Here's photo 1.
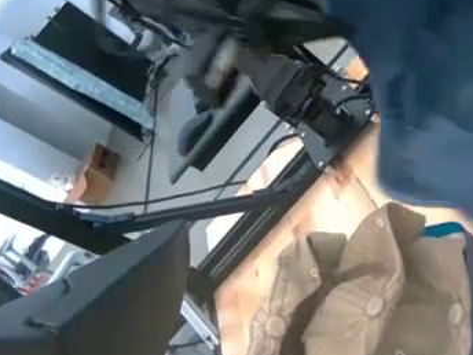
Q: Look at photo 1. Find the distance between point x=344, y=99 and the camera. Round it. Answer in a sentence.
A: The image puts point x=344, y=99 at a depth of 27 in.
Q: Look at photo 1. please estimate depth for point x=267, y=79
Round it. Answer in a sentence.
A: The estimated depth of point x=267, y=79 from the camera is 25 in.
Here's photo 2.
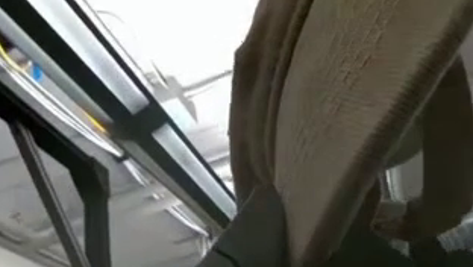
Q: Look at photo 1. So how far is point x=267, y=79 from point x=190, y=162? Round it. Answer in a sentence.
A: A straight line from point x=267, y=79 to point x=190, y=162 would be 19 in long.
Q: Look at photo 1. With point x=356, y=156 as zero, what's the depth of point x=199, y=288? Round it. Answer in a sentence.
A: The depth gap between point x=356, y=156 and the farther point x=199, y=288 is 6 in.
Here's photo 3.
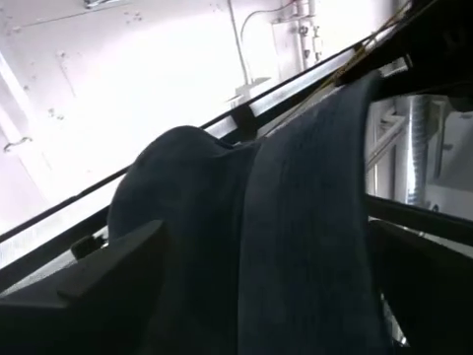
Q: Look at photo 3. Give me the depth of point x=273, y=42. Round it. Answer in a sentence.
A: Point x=273, y=42 has a depth from the camera of 114 in.
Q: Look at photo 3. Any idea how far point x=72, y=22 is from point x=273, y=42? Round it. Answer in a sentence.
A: Point x=273, y=42 lies at a distance from point x=72, y=22 of about 68 in.
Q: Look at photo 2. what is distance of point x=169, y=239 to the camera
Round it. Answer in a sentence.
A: Along the camera's viewing axis, point x=169, y=239 is 171 in out.
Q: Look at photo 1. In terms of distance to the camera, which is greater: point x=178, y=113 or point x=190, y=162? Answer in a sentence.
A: From the camera's viewpoint, the farther of point x=178, y=113 and point x=190, y=162 is point x=178, y=113.
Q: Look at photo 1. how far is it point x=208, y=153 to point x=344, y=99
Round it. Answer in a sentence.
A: From point x=208, y=153 to point x=344, y=99 it is 19 in.
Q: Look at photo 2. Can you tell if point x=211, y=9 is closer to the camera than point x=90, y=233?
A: no
